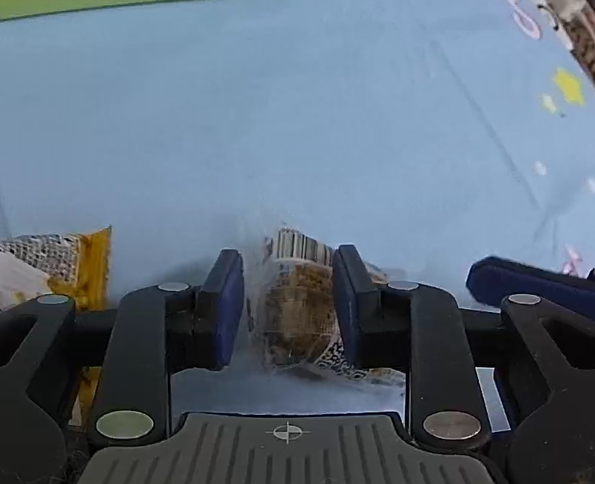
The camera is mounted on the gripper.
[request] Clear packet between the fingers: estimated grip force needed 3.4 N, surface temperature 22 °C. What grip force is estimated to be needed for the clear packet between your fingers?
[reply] 3.4 N
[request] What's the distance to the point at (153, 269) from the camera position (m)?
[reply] 0.173
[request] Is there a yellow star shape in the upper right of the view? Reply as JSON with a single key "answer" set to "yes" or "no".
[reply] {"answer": "yes"}
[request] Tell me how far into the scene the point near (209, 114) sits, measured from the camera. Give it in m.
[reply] 0.207
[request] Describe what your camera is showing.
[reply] Your dark gripper fingers are on either side of a small clear plastic packet with brown contents on a light blue surface, with another packet to the left.
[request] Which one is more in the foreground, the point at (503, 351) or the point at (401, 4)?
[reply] point at (503, 351)
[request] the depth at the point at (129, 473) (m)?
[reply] 0.057
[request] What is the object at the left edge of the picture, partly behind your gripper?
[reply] It is a packet with yellow-orange edging and a dark speckled pattern.
